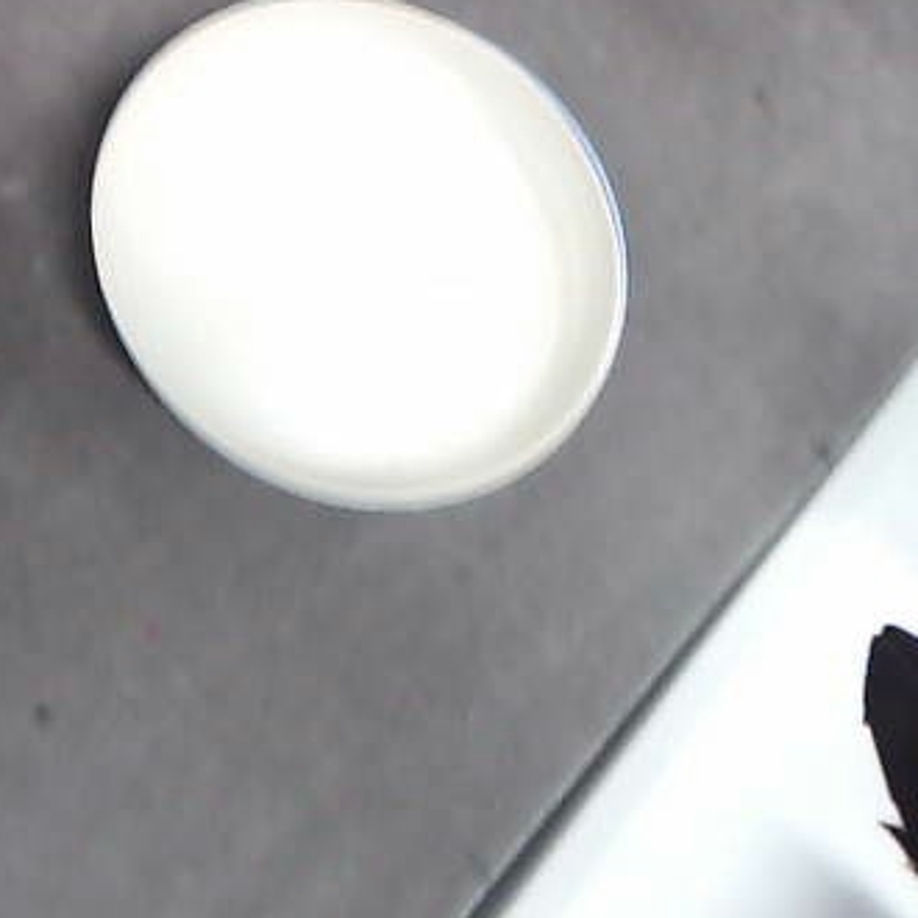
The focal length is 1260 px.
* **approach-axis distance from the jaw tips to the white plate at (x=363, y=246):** 37 centimeters
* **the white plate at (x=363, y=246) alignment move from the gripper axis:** Left by 2 centimeters, then down by 6 centimeters
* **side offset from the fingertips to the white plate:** Left by 2 centimeters
